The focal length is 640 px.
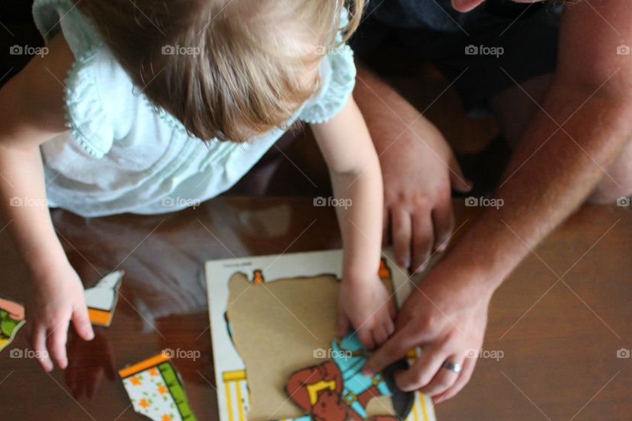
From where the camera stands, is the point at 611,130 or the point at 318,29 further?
the point at 611,130

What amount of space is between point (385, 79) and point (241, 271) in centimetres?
63

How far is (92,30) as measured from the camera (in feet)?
2.30

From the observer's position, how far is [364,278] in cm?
87

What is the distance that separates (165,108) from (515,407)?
0.59 meters

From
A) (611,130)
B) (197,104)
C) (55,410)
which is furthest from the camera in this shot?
(611,130)

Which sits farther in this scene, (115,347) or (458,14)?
(458,14)

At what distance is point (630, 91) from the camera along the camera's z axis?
0.99 m

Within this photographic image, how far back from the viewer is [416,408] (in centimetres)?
83

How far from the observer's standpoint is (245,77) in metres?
0.58

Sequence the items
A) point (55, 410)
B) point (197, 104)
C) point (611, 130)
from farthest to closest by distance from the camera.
point (611, 130) → point (55, 410) → point (197, 104)

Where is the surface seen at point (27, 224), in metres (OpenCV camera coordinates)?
(-0.36, 0.02, 0.81)

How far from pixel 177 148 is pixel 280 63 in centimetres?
31

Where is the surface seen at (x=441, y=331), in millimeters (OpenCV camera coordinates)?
(171, 164, 868)

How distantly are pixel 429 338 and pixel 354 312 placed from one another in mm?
111

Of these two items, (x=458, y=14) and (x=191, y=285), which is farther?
(x=458, y=14)

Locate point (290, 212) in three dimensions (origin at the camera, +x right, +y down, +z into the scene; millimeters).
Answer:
(-37, 3, 919)

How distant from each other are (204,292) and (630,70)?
0.72 meters

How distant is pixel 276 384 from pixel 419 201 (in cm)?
35

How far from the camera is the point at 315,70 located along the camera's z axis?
0.65m

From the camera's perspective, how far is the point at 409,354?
872mm

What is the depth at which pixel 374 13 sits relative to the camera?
110 cm

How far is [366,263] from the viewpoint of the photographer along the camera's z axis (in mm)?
874
